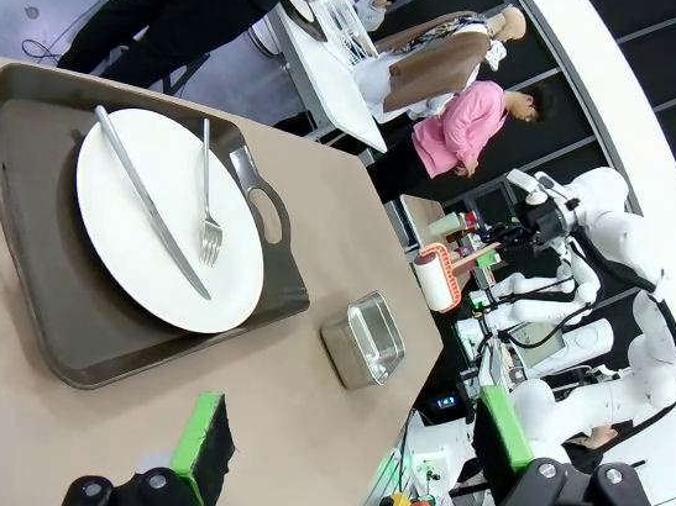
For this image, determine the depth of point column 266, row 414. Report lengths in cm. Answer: 46.4cm.
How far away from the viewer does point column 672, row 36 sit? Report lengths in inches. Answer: 117.0in.
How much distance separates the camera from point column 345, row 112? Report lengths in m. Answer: 1.389m.
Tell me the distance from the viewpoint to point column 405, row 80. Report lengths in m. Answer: 1.940m.
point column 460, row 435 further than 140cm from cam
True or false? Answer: False.
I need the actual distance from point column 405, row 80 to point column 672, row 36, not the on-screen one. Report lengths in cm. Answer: 321.0cm.
